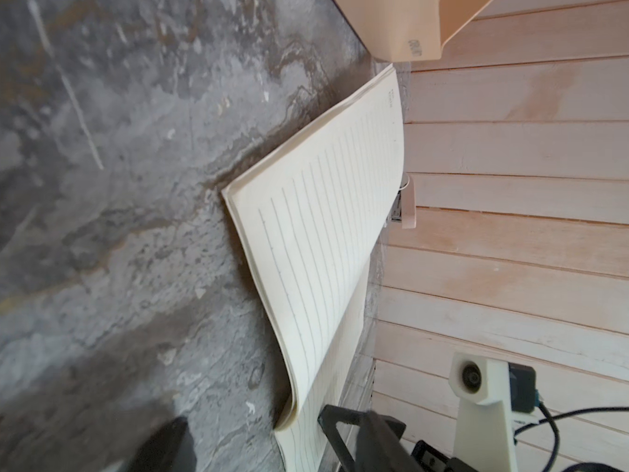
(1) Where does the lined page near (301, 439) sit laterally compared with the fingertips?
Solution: Probably 1.7 cm right.
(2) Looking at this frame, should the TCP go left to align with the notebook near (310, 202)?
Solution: no
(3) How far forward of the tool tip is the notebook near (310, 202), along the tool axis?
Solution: 7.1 cm in the pointing direction.
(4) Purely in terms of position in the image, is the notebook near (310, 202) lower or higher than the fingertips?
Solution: The notebook near (310, 202) is higher in the image.
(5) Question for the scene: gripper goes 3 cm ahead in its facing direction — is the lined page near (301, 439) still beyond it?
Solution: yes
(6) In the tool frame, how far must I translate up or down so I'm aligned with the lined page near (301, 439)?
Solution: It's 11.5 cm down in the gripper's frame.
